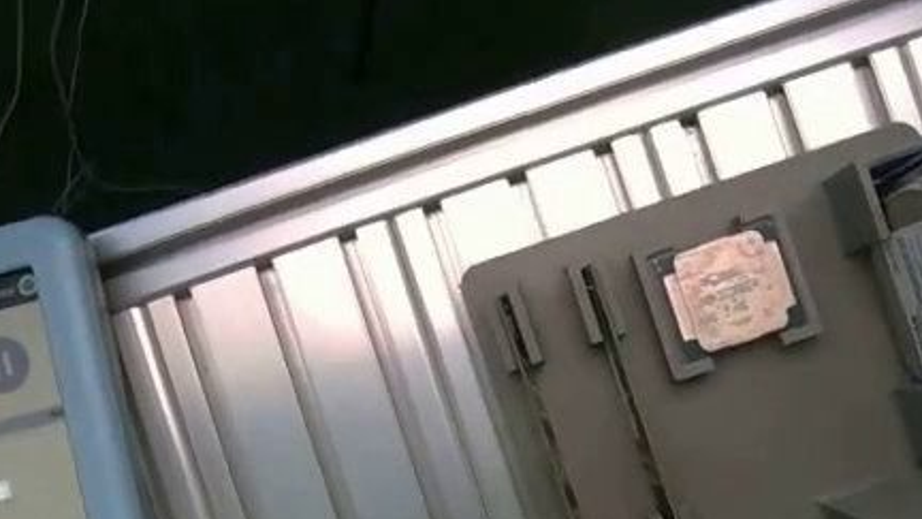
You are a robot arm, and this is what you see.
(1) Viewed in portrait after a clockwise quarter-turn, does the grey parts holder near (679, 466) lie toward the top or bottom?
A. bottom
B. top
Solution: A. bottom
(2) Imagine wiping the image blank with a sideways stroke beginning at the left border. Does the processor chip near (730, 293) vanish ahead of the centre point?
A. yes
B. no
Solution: B. no
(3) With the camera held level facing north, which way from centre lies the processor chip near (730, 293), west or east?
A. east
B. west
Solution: A. east
